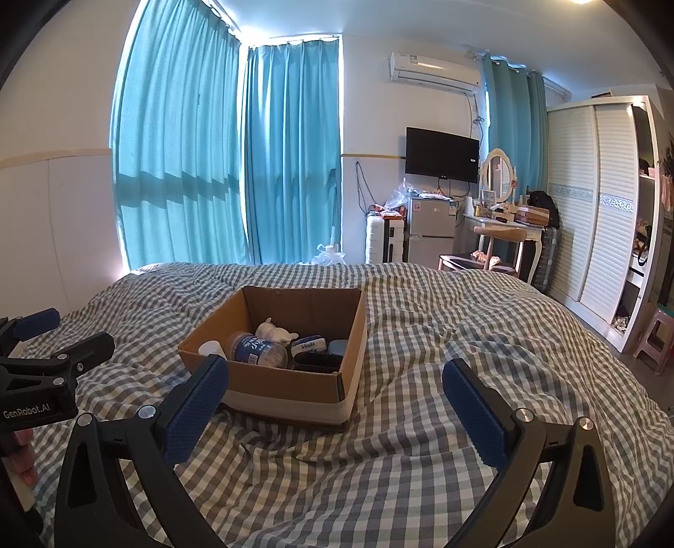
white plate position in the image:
Not in the image
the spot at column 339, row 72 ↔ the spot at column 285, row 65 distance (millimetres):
541
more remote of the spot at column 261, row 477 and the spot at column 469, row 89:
spot at column 469, row 89
